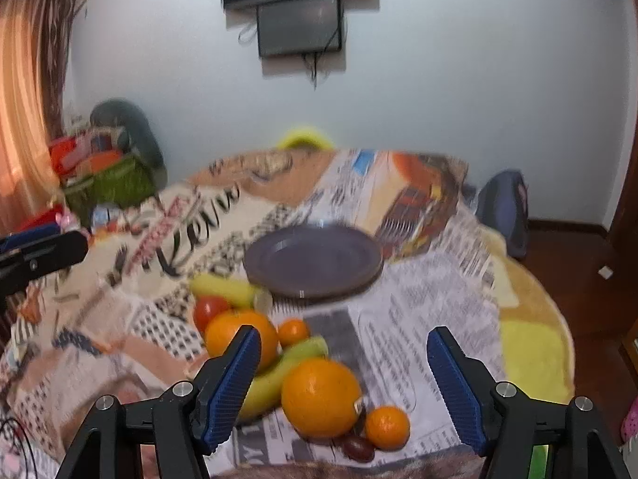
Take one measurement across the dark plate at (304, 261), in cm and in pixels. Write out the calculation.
Actual size: about 19.2 cm
Opposite edges: (243, 261), (382, 261)
Apparent size = 382 - 243 = 139 px
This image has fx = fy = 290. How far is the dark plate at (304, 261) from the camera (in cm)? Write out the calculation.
Distance = focal length * actual size / apparent size = 290 * 19.2 / 139 = 40.1 cm
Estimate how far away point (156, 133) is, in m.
1.355
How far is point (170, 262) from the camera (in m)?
0.417
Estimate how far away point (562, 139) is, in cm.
121.6
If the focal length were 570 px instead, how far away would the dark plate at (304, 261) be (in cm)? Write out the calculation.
Distance = focal length * actual size / apparent size = 570 * 19.2 / 139 = 78.7 cm
